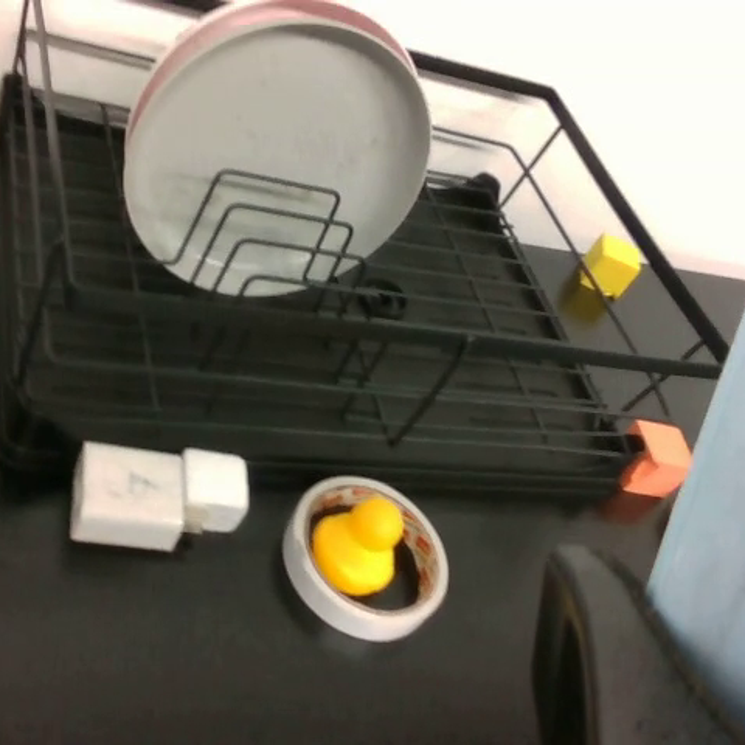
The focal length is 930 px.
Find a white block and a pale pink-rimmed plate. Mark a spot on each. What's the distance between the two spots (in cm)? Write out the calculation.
White block: pixel (157, 495), depth ≈ 49.2 cm
Pale pink-rimmed plate: pixel (280, 148), depth ≈ 60.0 cm
Offset across the image ≈ 22.0 cm
Depth offset = 60.0 - 49.2 = 10.8 cm
Distance = √(offset across the image² + depth offset²) = √(22.0² + 10.8²) = 24.5 cm
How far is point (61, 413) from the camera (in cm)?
50.5
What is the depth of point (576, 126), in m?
0.74
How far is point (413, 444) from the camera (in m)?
0.60
